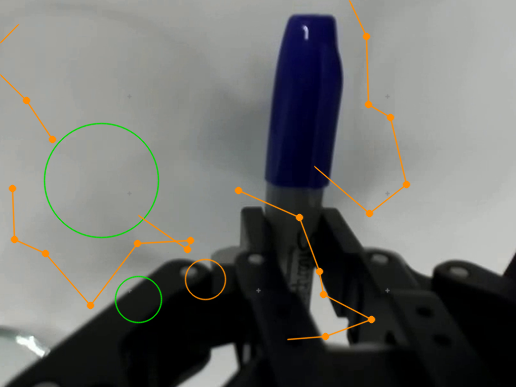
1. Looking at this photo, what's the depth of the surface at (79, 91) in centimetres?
Around 20.9 cm.
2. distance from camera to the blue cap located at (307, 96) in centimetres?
Around 13.4 cm.
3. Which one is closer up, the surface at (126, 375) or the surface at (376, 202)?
The surface at (126, 375).
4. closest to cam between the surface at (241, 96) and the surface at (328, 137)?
The surface at (328, 137).
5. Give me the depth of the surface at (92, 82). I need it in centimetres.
Around 20.8 cm.
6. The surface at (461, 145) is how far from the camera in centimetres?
Around 25.1 cm.
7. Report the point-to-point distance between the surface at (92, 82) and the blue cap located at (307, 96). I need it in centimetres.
Around 11.8 cm.
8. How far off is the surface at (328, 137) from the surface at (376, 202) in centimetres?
Around 12.8 cm.
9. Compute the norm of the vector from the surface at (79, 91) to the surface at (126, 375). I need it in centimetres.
Around 15.7 cm.
